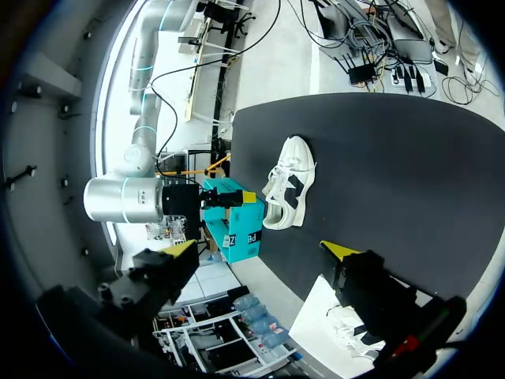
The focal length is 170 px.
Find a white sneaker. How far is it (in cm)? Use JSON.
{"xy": [293, 174], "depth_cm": 46.2}
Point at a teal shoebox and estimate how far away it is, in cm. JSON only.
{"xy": [235, 227], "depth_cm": 64.4}
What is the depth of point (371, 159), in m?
0.31
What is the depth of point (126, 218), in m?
0.25
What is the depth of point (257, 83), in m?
2.03
